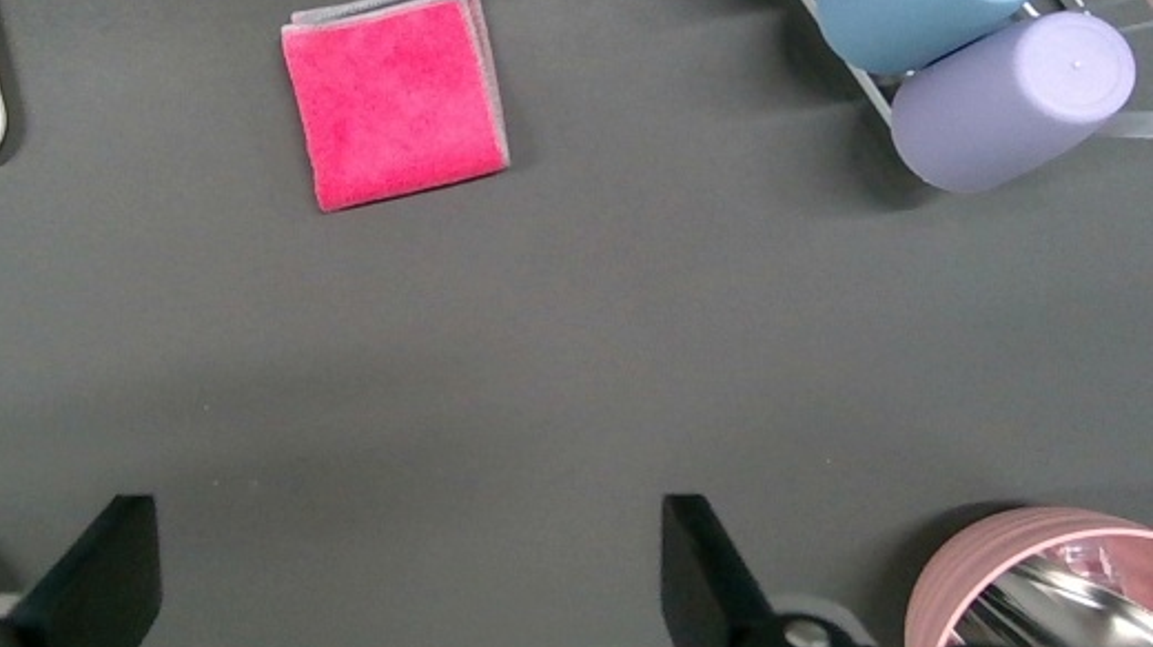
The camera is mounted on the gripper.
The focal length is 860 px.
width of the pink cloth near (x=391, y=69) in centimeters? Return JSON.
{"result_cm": 11.8}
